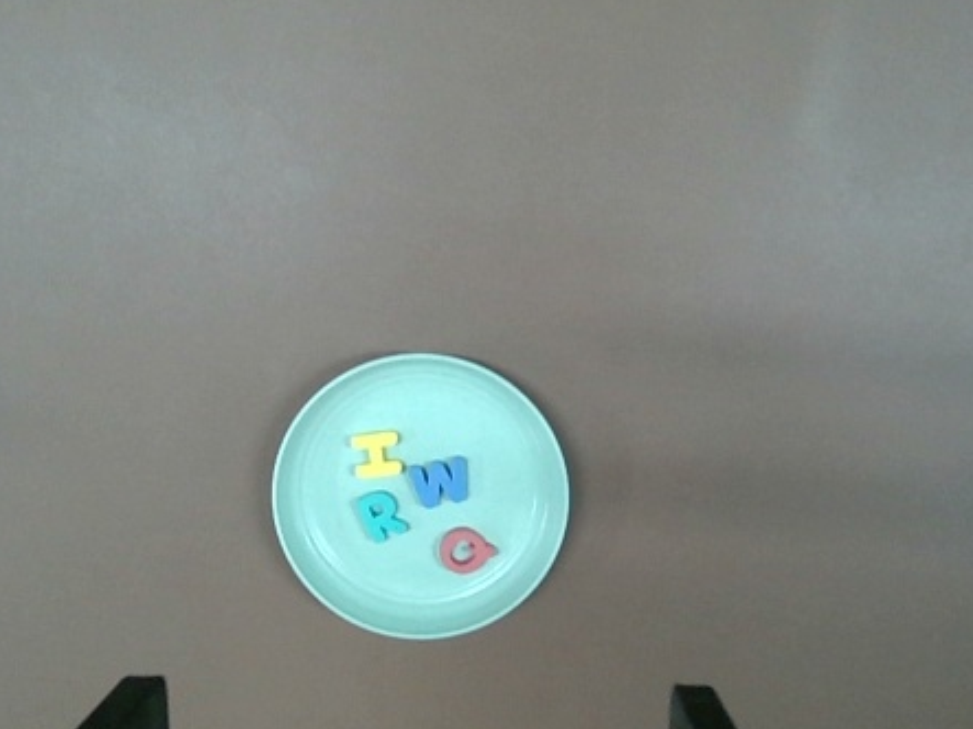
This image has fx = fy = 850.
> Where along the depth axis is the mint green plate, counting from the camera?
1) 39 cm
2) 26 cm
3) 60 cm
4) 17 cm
3
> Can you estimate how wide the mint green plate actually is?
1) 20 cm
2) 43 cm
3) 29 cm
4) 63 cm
1
